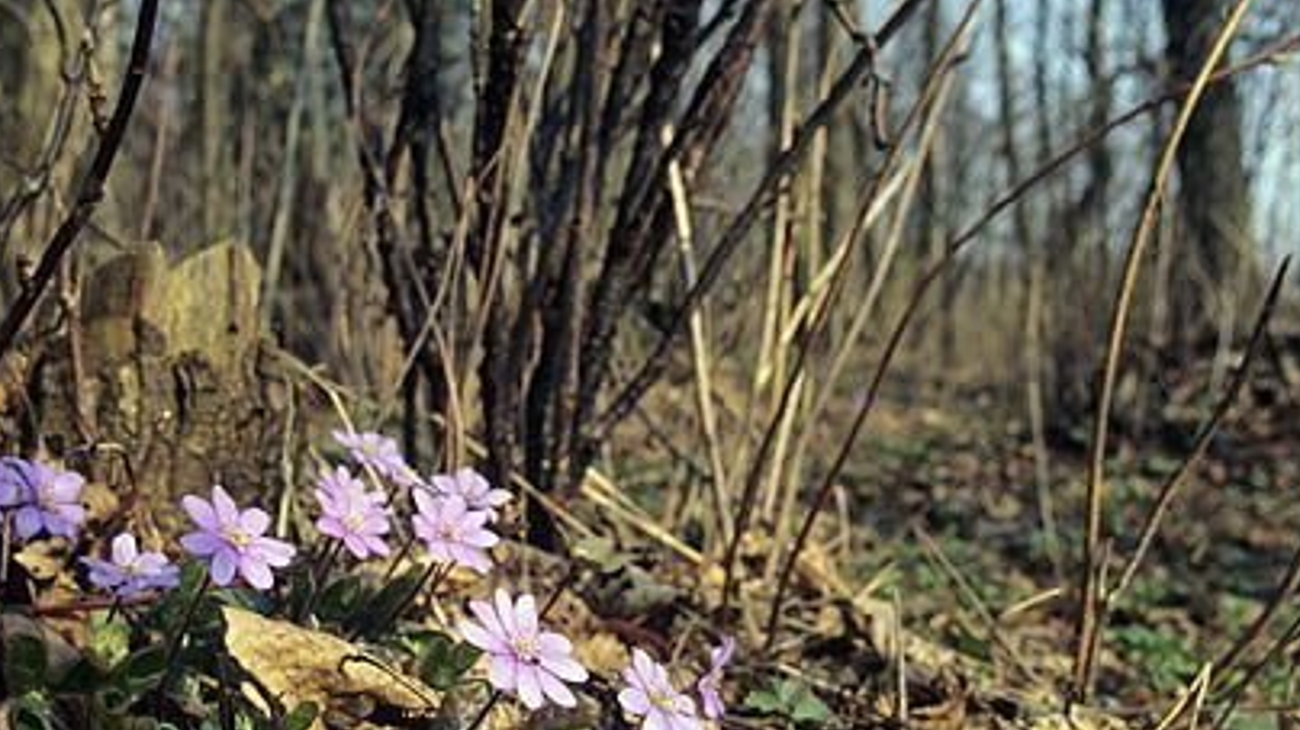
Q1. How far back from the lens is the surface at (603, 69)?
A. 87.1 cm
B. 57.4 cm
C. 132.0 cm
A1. B. 57.4 cm

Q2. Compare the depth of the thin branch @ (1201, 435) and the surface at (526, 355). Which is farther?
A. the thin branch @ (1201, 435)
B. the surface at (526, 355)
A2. B. the surface at (526, 355)

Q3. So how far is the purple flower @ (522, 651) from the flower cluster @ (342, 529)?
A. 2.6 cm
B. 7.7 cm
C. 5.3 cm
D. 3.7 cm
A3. C. 5.3 cm

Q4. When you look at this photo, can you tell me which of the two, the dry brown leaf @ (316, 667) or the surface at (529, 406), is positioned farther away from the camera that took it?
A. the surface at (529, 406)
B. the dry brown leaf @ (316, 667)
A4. A. the surface at (529, 406)

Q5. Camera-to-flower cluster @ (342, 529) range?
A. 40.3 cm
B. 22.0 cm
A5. A. 40.3 cm

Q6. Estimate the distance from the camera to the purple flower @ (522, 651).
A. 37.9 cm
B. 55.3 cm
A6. A. 37.9 cm

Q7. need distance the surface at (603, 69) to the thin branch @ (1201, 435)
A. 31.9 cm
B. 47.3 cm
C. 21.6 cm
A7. C. 21.6 cm

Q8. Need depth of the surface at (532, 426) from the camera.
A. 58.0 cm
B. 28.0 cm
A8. A. 58.0 cm

